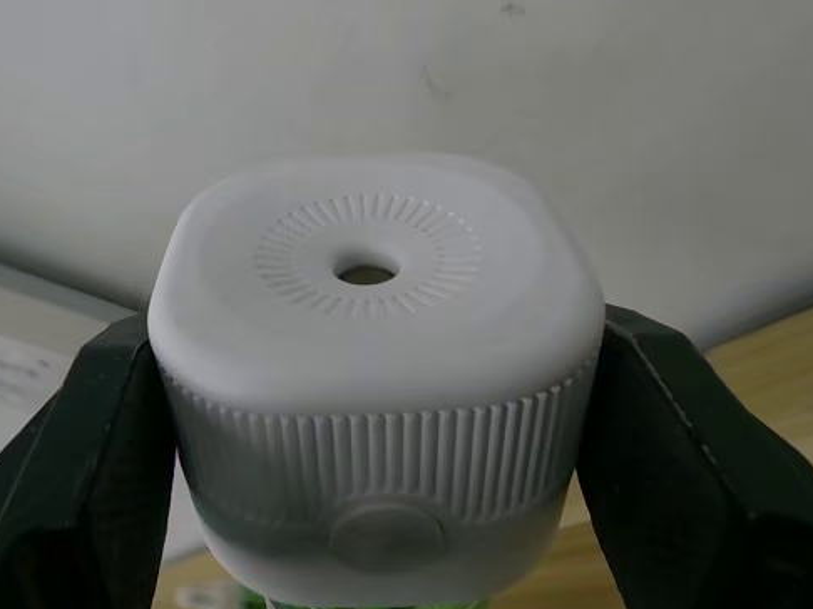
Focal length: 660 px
Find the depth of the mosquito repellent heater. Answer in a sentence.
Answer:
The mosquito repellent heater is at a depth of 7.3 centimetres.
What's the minimum gripper opening that fits around the mosquito repellent heater? Answer in a sentence.
Answer:
In reality, the mosquito repellent heater is 4.8 centimetres wide.
